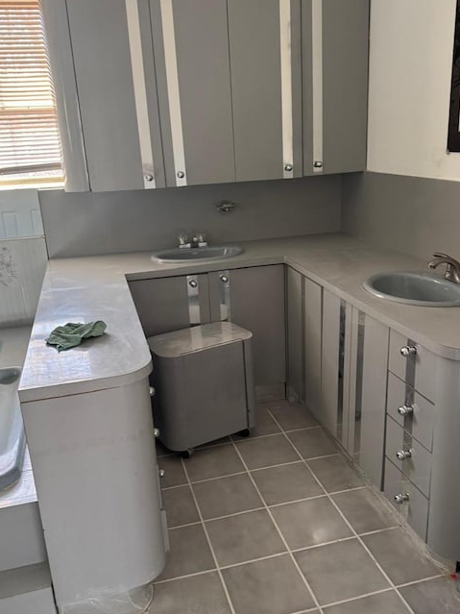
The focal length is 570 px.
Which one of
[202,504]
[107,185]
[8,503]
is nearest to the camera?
[8,503]

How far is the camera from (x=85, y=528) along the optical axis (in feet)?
5.21

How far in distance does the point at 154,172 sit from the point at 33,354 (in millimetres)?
1309

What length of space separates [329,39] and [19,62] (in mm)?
1514

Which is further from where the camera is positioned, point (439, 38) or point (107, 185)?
point (107, 185)

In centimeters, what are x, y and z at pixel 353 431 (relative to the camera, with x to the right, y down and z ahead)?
(49, 50, 225)

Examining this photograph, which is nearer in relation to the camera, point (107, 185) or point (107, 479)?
point (107, 479)

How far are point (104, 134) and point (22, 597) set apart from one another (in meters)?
1.93

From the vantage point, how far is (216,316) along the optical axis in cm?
280

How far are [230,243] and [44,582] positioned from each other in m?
2.01

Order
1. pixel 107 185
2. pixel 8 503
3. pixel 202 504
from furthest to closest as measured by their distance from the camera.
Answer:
pixel 107 185, pixel 202 504, pixel 8 503

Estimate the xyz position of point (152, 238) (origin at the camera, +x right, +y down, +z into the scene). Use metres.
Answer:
(-0.43, -0.37, 3.10)

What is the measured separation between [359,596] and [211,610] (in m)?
0.46

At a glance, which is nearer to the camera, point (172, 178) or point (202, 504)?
point (202, 504)

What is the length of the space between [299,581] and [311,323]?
111 centimetres

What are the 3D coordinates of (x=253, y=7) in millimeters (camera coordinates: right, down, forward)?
(107, -1394, 2639)

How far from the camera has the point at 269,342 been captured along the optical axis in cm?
291

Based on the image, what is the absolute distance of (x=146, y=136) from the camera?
8.83ft

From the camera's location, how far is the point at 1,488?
5.35ft

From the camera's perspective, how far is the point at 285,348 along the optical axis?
9.63ft

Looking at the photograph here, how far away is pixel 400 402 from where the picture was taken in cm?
186

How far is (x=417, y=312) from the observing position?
74.0 inches

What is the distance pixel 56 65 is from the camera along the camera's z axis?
2517 millimetres
